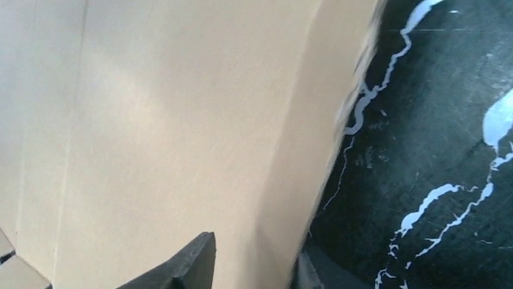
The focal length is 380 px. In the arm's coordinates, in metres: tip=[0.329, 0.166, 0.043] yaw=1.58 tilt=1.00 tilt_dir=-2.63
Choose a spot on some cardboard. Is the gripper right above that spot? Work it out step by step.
Cardboard: at (152, 101)
Where the gripper would land: (283, 233)
Error right in the picture ~ -0.087 m
Error up in the picture ~ 0.069 m
Picture right, in the arm's axes = (cos(yaw), sin(yaw)) = (cos(1.58), sin(1.58)) = (-0.009, 1.000)
Picture up, in the arm's axes = (-sin(yaw), cos(yaw)) = (-1.000, -0.009)
Move = error right * picture right + error up * picture up = -0.087 * (-0.009, 1.000) + 0.069 * (-1.000, -0.009) = (-0.068, -0.088) m
New position = tip + move = (0.329, 0.166) + (-0.068, -0.088) = (0.261, 0.078) m
Length of the move = sqrt((-0.068)**2 + (-0.088)**2) = 0.111 m
Lined up (within 0.02 m)? 0.111 >= 0.02, so no
